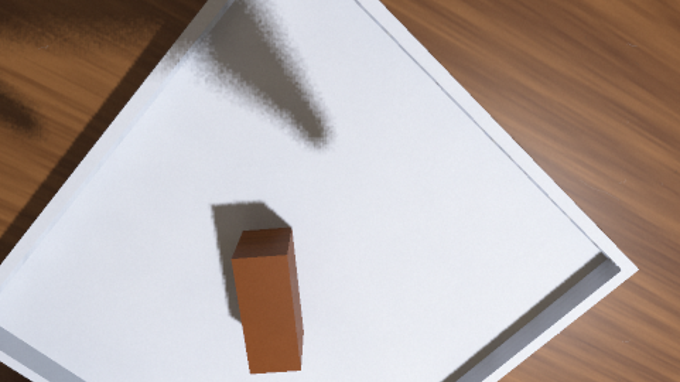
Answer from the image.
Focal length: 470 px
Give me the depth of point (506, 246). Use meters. Relative to the camera, point (506, 246) sits at a depth of 0.218 m.
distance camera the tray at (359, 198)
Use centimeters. From the viewpoint of this photo, the tray at (359, 198) is 20.9 cm away.
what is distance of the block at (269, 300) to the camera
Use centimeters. The block at (269, 300) lies at roughly 19.2 cm from the camera.
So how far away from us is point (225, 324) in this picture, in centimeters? From the viewpoint of this photo, point (225, 324) is 22.8 cm away.
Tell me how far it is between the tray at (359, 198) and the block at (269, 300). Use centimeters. The tray at (359, 198) and the block at (269, 300) sit about 5.9 cm from each other.
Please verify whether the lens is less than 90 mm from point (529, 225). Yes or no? no
